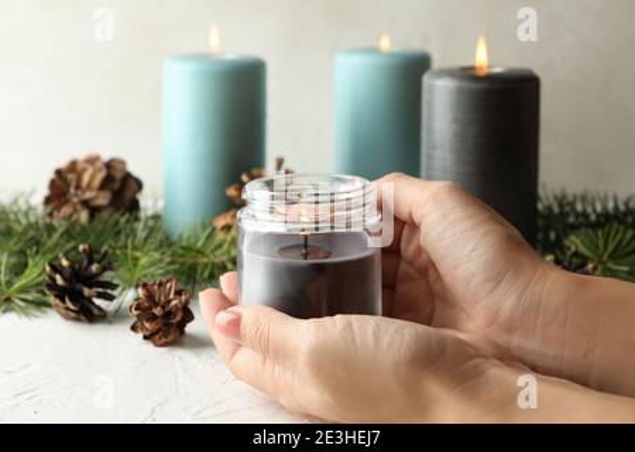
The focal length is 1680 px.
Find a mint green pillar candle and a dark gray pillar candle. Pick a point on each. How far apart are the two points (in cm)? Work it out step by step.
Mint green pillar candle: at (209, 133), depth ≈ 116.0 cm
Dark gray pillar candle: at (484, 137), depth ≈ 108.6 cm
Offset in the image plane ≈ 18.3 cm
Depth offset = 116.0 − 108.6 = 7.4 cm
Straight-line distance = √(offset in the image plane² + depth offset²) = √(18.3² + 7.4²) = 19.7 cm
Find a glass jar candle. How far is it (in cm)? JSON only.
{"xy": [311, 245], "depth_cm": 90.8}
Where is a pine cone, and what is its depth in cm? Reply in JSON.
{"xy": [92, 189], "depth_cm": 118.2}
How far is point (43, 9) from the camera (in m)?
1.328
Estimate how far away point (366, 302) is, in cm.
91.1
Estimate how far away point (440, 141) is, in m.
1.103
